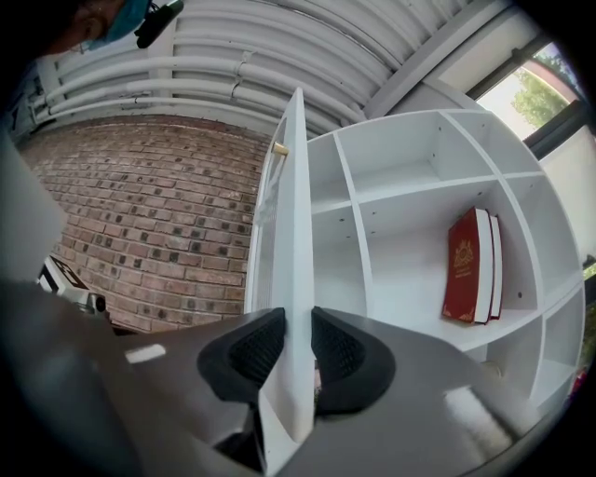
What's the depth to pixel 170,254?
The depth is 47.2 cm.
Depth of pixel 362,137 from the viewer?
About 42.5 cm from the camera.
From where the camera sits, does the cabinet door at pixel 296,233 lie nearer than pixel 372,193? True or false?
True.
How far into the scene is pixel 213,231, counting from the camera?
Pixel 213,231 sits about 58.7 cm away.
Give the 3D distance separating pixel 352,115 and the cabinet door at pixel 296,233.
roughly 118.9 cm
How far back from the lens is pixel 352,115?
It's roughly 80.9 cm from the lens.
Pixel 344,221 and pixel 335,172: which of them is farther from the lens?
Pixel 335,172 sits farther back.
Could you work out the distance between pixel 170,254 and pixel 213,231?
roughly 21.4 cm
